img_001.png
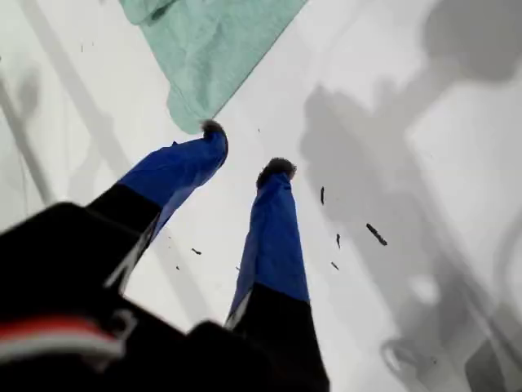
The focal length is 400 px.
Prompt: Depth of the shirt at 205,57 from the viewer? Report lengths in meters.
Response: That's 0.293 m.

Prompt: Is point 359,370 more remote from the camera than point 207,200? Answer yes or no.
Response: No.

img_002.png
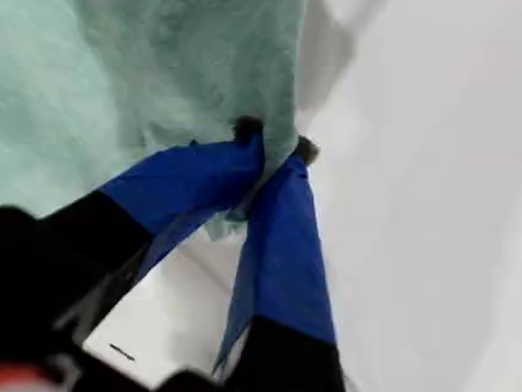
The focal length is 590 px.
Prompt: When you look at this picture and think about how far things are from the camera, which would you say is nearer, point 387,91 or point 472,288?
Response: Should be point 387,91.

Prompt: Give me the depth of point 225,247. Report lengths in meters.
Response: Around 0.281 m.

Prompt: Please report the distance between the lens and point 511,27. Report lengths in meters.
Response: 0.207 m from the camera.

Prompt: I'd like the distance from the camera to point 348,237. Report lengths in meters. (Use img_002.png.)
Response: Point 348,237 sits about 0.263 m away.

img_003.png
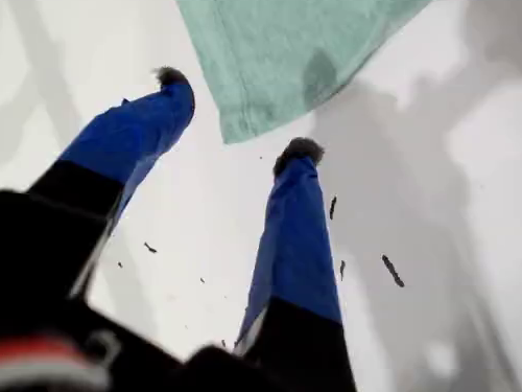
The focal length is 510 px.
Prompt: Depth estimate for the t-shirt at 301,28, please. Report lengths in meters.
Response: 0.252 m from the camera.

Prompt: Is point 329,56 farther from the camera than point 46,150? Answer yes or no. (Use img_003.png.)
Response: No.

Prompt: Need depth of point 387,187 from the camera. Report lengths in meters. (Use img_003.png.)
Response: The camera is 0.237 m from point 387,187.

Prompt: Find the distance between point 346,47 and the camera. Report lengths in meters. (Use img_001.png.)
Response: Roughly 0.232 m from the viewpoint.

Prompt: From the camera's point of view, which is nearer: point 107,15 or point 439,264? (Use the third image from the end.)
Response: It's point 439,264.

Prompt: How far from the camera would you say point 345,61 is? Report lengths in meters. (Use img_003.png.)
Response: Its depth is about 0.241 m.

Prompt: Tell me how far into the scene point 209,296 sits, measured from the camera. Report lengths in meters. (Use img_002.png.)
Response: I'd say 0.300 m.

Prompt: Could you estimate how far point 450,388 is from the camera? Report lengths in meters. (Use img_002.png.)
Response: Point 450,388 sits about 0.291 m away.

